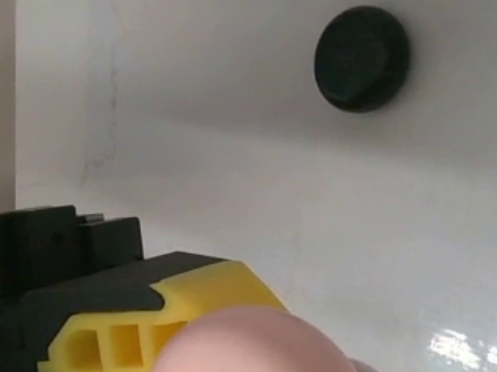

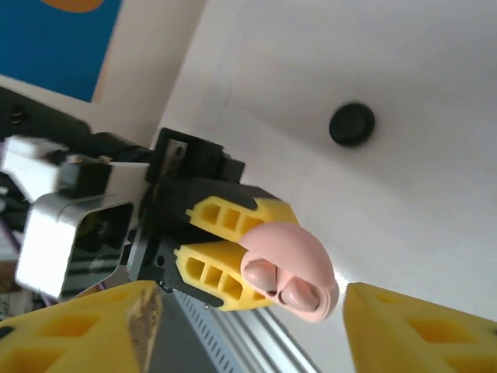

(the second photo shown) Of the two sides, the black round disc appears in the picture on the right.
